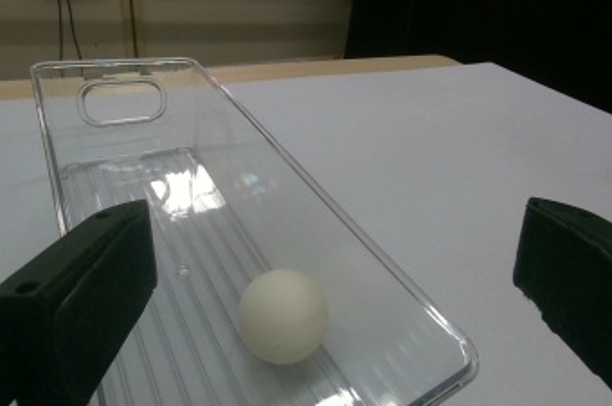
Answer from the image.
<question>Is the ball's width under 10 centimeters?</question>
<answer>Yes.</answer>
